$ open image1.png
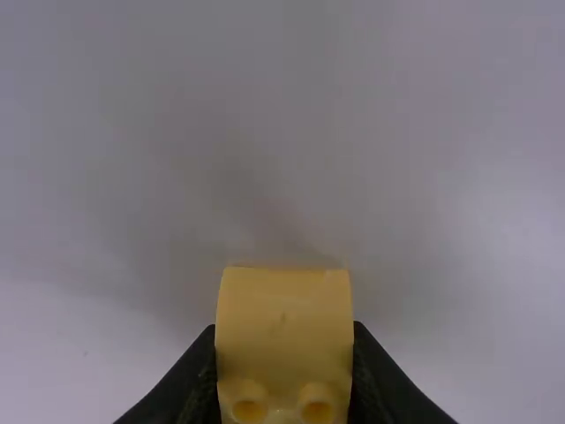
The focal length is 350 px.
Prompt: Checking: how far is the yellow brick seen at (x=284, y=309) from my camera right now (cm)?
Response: 8.0 centimeters

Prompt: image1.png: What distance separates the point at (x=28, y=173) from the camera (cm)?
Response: 7.8 centimeters

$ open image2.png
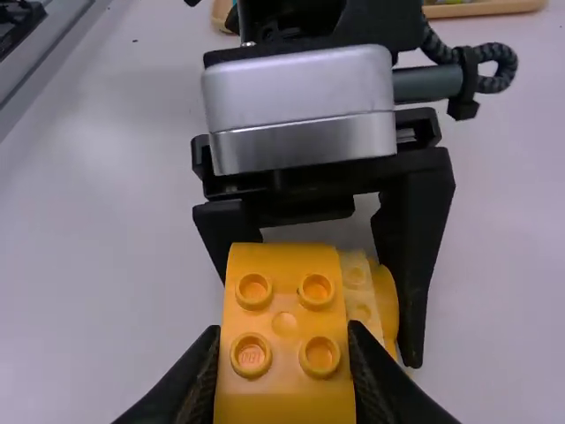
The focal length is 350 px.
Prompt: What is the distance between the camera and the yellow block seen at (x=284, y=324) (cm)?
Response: 8.6 centimeters

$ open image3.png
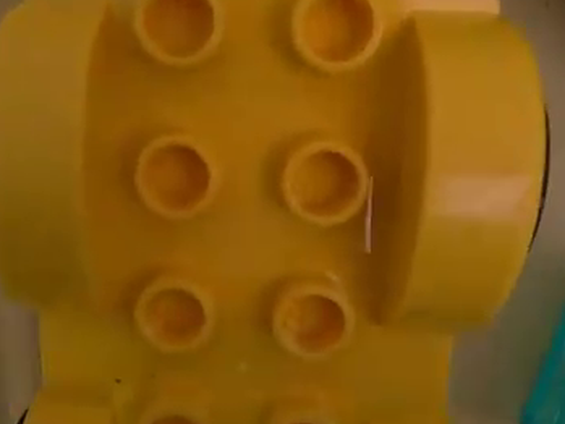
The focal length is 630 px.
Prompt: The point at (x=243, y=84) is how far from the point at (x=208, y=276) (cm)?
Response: 2.2 centimeters

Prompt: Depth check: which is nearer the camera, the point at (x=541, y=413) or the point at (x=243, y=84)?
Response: The point at (x=243, y=84)

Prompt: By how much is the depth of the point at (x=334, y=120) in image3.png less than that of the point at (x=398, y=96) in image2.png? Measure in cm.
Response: 4.2 centimeters

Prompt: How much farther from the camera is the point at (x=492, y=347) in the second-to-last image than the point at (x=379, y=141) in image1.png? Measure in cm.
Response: 8.7 centimeters

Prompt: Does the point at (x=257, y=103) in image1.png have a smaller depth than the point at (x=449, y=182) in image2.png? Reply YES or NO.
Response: YES

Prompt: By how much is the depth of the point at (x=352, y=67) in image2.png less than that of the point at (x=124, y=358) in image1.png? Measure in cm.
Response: 3.7 centimeters

